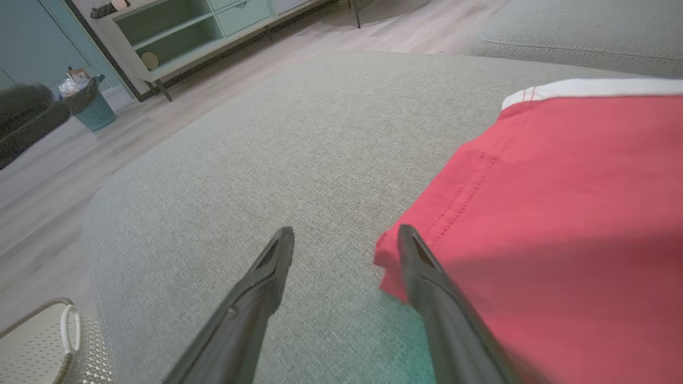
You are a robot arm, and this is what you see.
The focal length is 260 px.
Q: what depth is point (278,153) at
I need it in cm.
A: 24.6cm
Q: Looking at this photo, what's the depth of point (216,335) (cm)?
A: 6.3cm
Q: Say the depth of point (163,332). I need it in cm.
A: 16.8cm
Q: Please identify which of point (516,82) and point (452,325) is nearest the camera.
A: Point (452,325)
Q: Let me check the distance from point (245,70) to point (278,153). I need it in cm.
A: 183.2cm
